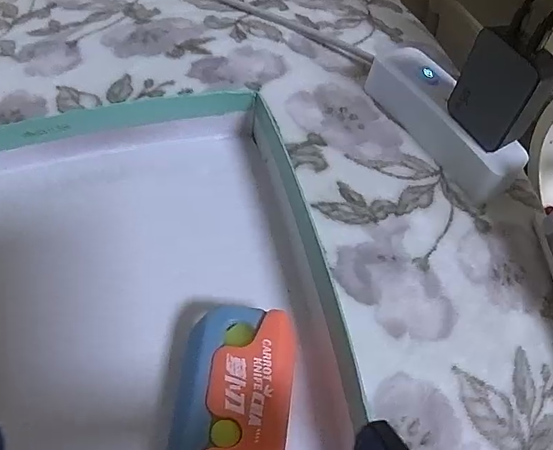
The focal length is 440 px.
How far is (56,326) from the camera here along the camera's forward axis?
0.548 ft

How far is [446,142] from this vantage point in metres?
0.25

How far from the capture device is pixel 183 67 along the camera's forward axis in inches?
11.25

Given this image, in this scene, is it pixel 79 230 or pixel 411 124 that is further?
pixel 411 124

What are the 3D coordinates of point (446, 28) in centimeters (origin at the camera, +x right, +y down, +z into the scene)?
(21.4, -23.8, 46.7)

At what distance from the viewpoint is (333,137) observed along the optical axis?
0.858ft

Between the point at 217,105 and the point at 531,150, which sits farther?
the point at 531,150

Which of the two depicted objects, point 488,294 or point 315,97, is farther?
point 315,97

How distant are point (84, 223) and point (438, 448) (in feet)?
0.64

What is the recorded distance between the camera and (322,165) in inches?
9.69

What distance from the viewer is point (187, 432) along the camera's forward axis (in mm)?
135

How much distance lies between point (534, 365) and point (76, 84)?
0.32m

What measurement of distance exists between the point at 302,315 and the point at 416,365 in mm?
58

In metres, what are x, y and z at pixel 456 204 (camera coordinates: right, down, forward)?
(0.108, -0.015, 0.247)

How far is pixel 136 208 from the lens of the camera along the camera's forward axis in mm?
209

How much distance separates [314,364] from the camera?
0.17m

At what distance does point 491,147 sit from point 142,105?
19.5 cm

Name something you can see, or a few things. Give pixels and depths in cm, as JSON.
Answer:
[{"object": "teal-rimmed white tray", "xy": [260, 112], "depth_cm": 22.7}, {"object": "orange-and-blue carrot knife", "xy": [235, 406], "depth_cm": 14.1}, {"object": "power strip", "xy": [446, 120], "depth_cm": 24.9}]
